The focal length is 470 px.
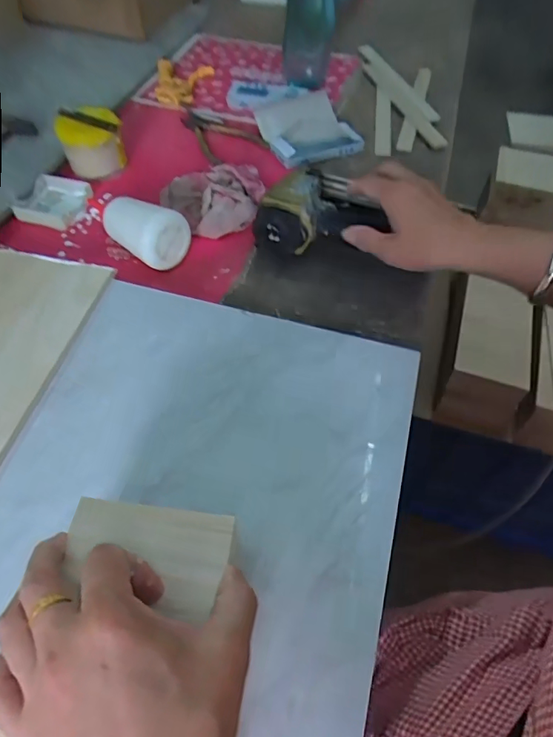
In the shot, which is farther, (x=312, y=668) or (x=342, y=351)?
(x=342, y=351)

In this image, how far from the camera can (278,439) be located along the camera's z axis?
1.302ft

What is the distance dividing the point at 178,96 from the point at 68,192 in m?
0.259

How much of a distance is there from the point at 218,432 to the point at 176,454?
0.128ft

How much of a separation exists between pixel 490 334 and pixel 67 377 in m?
0.601

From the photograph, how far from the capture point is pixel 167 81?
0.758 m

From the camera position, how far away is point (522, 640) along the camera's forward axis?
1.020 ft

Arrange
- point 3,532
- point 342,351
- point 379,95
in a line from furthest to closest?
point 379,95 → point 342,351 → point 3,532

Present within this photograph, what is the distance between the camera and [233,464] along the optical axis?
381 mm

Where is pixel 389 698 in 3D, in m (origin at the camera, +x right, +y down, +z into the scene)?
(0.084, 0.244, 0.346)

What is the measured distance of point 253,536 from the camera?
352 millimetres

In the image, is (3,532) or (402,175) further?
(402,175)

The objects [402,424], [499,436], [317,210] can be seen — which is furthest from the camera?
[499,436]

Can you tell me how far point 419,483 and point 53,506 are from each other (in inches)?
28.63

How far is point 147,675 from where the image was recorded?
0.660ft

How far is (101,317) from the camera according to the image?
465 millimetres

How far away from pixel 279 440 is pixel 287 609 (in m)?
0.129

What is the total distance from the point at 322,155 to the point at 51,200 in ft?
1.229

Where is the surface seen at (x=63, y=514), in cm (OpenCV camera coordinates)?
(-15.9, 10.9, 34.9)

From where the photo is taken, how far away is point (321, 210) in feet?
1.706

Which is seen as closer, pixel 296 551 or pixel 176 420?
pixel 296 551

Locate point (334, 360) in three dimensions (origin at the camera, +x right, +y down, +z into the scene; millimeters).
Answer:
(56, -7, 447)

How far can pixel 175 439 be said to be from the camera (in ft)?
1.277
